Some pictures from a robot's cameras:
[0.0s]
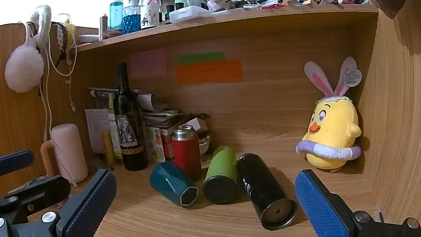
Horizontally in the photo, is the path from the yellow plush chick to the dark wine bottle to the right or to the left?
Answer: Left.
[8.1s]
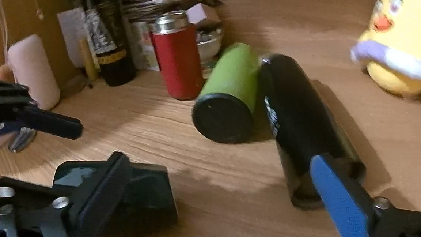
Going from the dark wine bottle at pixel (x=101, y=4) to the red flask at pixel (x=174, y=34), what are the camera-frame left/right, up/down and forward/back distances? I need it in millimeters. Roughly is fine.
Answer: Right 154 mm, down 81 mm and back 54 mm.
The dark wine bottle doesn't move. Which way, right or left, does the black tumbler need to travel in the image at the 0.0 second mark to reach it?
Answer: Left.
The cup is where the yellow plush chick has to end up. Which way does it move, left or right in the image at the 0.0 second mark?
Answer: Left.
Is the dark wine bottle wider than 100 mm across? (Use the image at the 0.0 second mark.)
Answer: Nope.
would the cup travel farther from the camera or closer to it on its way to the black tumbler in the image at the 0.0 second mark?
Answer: Closer.
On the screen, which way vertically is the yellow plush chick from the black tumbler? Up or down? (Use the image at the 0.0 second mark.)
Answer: Up.
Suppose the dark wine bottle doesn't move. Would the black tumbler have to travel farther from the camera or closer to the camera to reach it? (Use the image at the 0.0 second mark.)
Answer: Farther.
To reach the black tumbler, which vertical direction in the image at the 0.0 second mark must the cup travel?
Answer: Down.
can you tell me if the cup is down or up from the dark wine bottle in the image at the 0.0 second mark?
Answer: Down.
